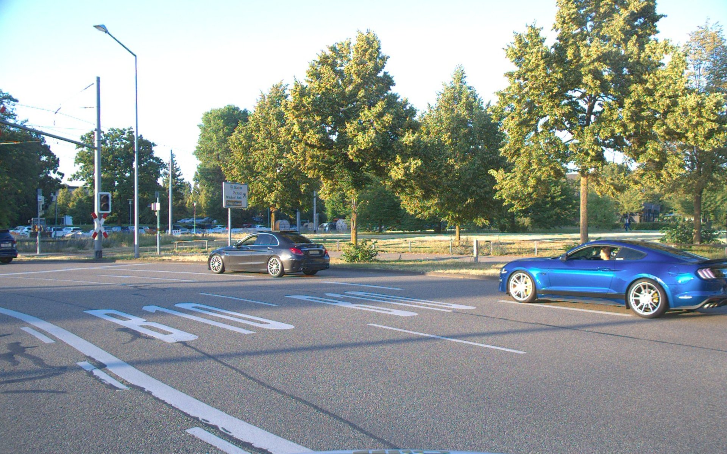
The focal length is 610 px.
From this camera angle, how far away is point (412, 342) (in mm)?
8070

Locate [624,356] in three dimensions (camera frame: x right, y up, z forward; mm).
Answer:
(3112, -1548, 7452)

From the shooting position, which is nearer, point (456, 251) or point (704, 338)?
point (704, 338)

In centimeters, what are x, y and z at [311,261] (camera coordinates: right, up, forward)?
(-181, -115, 1894)

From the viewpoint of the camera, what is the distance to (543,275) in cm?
1282

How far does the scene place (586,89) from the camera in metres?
17.3

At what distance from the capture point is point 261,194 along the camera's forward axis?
38138mm

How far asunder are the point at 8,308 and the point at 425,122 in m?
23.3

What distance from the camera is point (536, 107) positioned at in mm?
18818

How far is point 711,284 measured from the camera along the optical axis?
10.3 metres

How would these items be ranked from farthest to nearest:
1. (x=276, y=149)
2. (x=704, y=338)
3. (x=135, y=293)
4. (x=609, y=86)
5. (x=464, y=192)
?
(x=276, y=149) > (x=464, y=192) > (x=609, y=86) > (x=135, y=293) > (x=704, y=338)

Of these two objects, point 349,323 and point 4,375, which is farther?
point 349,323

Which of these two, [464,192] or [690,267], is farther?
[464,192]

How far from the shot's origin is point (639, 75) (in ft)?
58.0

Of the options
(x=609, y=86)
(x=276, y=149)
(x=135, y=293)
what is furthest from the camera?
(x=276, y=149)

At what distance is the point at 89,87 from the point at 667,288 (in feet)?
94.1

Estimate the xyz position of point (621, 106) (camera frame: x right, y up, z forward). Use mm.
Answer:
(8179, 3616, 19832)

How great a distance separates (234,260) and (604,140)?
12.3 meters

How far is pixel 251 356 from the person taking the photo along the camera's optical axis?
727cm

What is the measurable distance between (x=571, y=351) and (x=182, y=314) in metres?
6.39

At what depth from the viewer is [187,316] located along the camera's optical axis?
10.2 metres

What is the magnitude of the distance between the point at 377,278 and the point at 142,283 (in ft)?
21.9

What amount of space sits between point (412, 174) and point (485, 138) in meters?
7.70
